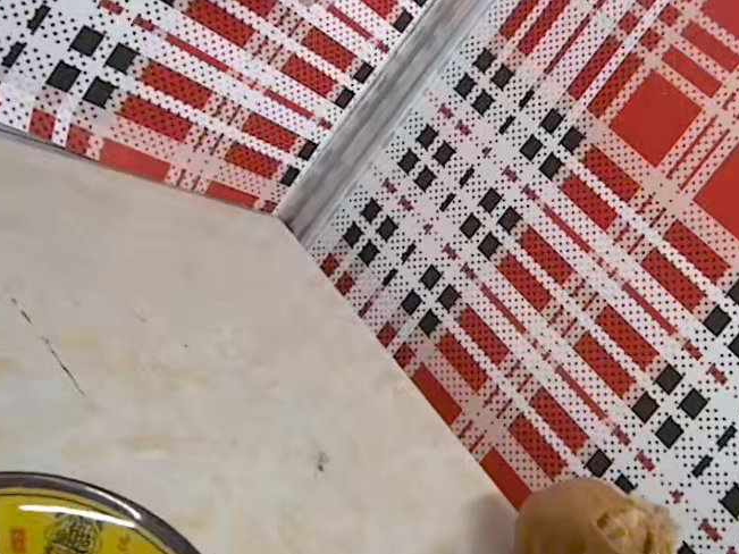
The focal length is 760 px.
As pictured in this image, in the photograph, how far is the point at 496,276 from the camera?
0.780 m

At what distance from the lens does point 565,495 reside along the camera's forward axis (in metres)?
0.538

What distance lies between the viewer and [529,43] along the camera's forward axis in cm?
78.9

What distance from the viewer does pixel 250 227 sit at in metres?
0.771

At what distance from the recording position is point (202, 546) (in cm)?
41.1

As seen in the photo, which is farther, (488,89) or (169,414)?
(488,89)

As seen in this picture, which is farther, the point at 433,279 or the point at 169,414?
the point at 433,279

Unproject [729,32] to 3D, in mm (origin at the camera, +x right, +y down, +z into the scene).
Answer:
(345, -220, 670)

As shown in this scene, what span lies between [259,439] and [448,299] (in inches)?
13.43

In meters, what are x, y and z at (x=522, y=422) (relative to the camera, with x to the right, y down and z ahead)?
(0.156, 0.134, 0.747)

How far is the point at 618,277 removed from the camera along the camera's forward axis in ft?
2.323

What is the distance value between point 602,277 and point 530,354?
0.102m

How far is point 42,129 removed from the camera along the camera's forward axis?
2.269 ft

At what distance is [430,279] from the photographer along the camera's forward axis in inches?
32.38

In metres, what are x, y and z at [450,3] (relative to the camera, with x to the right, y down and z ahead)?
(0.092, -0.278, 0.820)

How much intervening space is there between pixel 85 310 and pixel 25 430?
11.4cm

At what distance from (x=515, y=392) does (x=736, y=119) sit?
12.87 inches

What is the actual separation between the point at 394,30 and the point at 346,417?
16.13 inches

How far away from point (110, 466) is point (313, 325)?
0.949ft

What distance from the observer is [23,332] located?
45.9 cm
